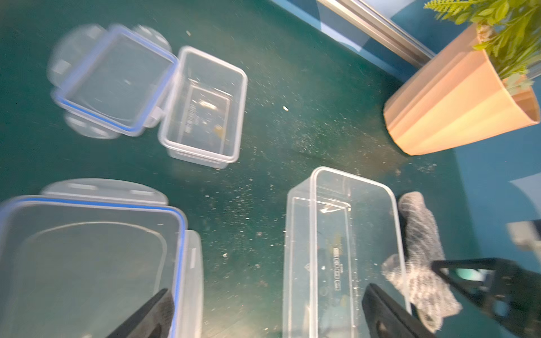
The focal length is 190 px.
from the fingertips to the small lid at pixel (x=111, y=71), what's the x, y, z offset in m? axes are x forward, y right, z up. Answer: [0.138, -0.193, 0.178]
